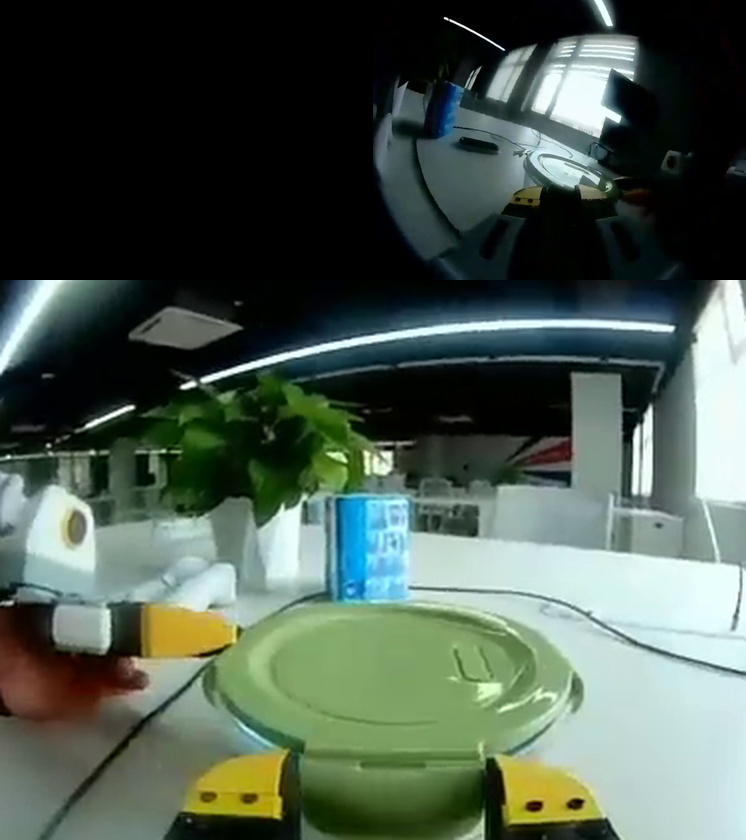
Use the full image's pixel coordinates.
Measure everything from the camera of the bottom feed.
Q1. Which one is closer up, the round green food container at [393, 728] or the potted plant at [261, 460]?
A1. The round green food container.

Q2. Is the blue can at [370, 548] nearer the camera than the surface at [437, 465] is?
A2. Yes.

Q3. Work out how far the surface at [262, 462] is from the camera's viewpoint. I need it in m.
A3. 0.551 m.

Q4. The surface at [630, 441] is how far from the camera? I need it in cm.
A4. 492.9 cm.

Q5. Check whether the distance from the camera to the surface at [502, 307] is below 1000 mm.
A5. No.

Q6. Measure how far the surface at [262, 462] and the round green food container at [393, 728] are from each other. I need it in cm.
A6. 48.9 cm.

